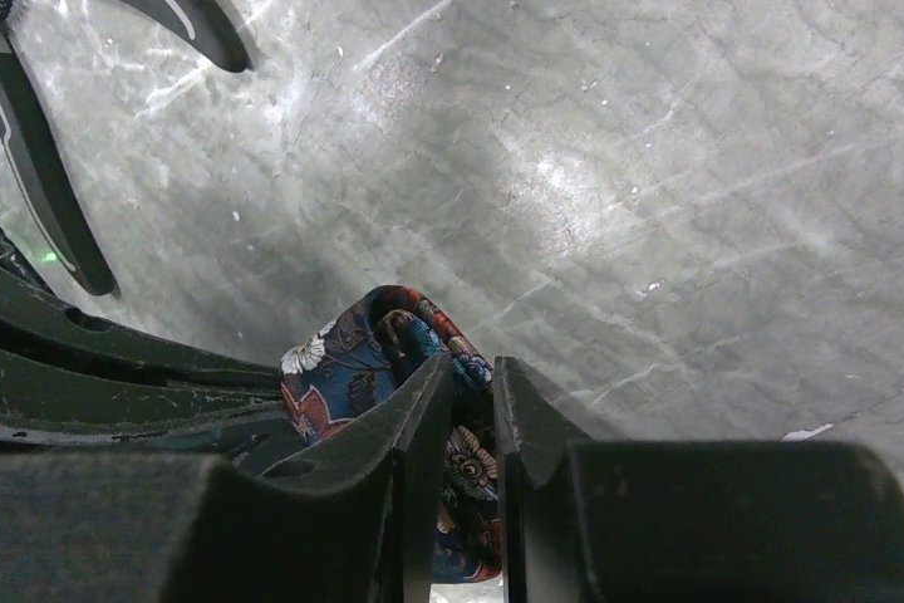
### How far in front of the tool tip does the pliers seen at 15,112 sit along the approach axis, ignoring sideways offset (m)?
around 0.097 m

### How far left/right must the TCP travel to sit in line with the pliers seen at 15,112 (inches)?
left: 6.7 in

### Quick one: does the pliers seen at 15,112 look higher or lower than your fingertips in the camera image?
higher

